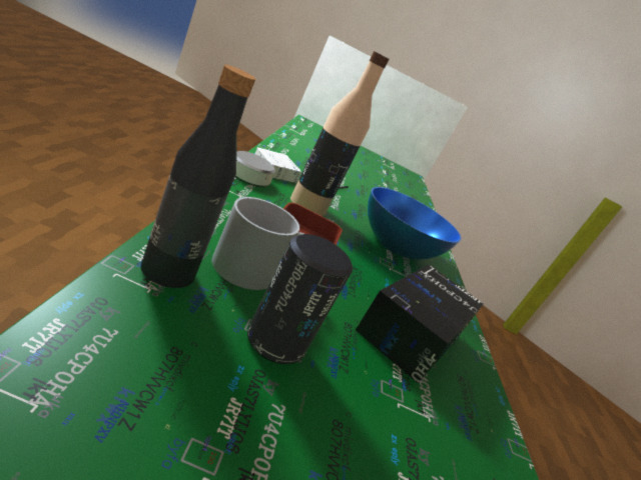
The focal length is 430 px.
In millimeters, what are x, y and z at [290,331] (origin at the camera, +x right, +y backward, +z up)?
(-28, -415, -88)

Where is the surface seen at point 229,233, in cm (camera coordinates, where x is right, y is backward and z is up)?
(-10.6, -50.9, 0.8)

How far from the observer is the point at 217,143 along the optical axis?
40.5cm

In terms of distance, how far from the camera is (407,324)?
511 millimetres

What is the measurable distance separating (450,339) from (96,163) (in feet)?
8.607

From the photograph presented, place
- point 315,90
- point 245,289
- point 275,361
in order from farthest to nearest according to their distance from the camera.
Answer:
point 315,90 → point 245,289 → point 275,361

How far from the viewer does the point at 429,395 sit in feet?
1.654

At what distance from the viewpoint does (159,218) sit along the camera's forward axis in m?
0.438

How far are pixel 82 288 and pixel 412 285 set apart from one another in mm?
385

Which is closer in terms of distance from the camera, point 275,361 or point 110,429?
point 110,429

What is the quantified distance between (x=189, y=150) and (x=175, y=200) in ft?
0.168

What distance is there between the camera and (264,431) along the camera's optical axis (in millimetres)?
363

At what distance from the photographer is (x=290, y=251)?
40.0 centimetres

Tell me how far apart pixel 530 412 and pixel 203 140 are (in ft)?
8.328

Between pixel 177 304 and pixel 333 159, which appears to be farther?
pixel 333 159

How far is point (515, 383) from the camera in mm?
2554

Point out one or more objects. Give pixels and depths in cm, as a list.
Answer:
- bowl (405, 234): 76.9 cm
- can (253, 169): 79.5 cm
- box (418, 320): 50.3 cm

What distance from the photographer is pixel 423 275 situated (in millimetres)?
623
